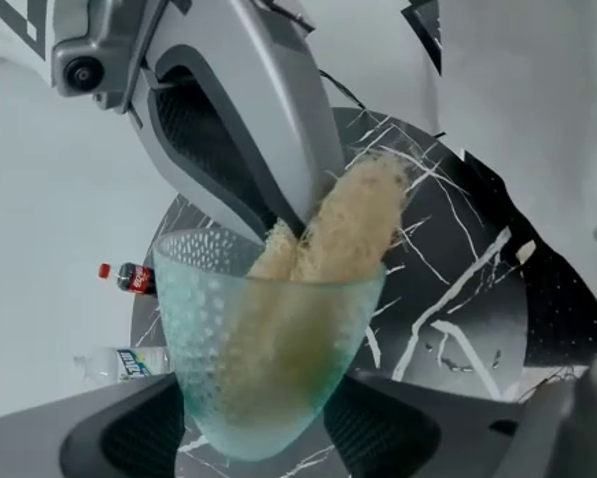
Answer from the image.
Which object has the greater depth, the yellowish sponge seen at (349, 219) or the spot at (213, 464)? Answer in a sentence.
Measured from the camera, the farther of the yellowish sponge seen at (349, 219) and the spot at (213, 464) is the spot at (213, 464).
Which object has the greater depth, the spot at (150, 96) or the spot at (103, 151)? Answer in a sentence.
Measured from the camera, the farther of the spot at (150, 96) and the spot at (103, 151) is the spot at (103, 151).
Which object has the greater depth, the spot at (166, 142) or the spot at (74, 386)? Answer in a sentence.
Measured from the camera, the farther of the spot at (166, 142) and the spot at (74, 386) is the spot at (74, 386).
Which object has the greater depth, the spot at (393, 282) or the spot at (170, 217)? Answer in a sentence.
Measured from the camera, the farther of the spot at (393, 282) and the spot at (170, 217) is the spot at (170, 217).
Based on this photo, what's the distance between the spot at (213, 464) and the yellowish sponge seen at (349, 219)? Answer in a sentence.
The distance from the spot at (213, 464) to the yellowish sponge seen at (349, 219) is 40.6 cm.
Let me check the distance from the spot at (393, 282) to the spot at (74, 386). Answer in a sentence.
The distance from the spot at (393, 282) to the spot at (74, 386) is 91.7 cm.
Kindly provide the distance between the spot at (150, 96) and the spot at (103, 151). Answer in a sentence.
The direct distance between the spot at (150, 96) and the spot at (103, 151) works out to 83.0 cm.
